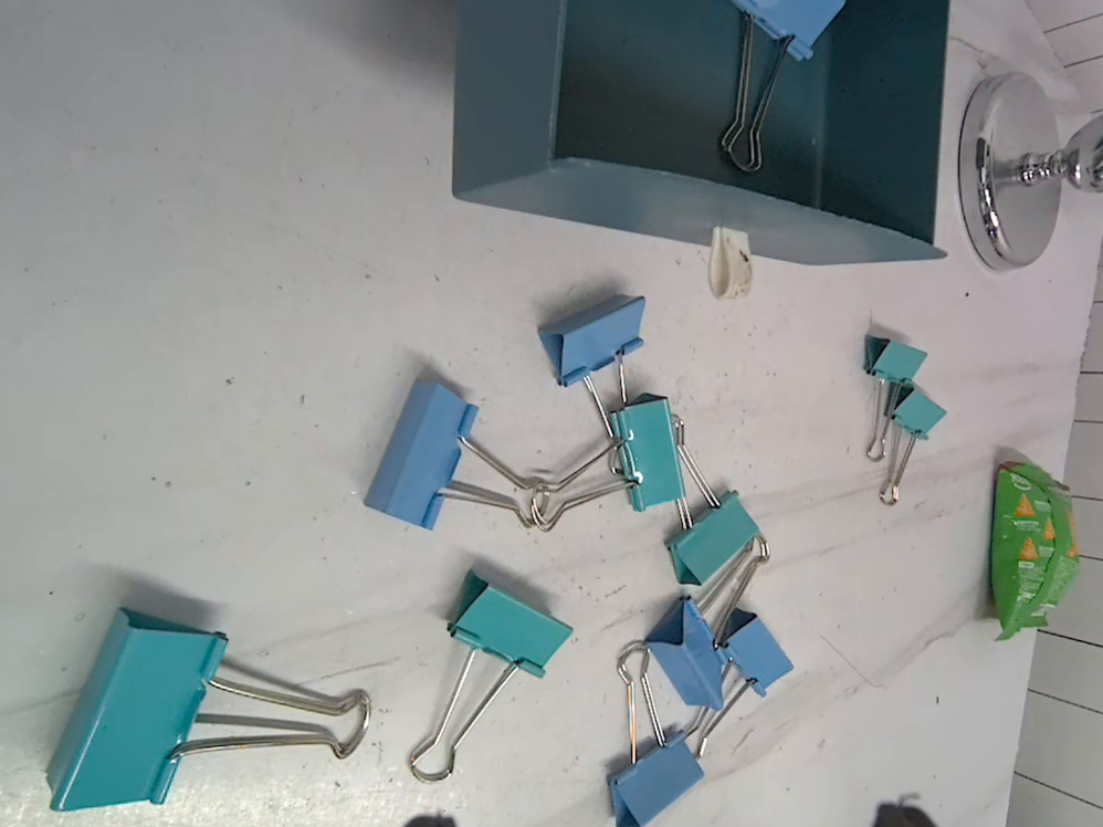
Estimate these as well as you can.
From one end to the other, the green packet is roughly 13.8 cm.
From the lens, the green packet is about 63.8 cm away.
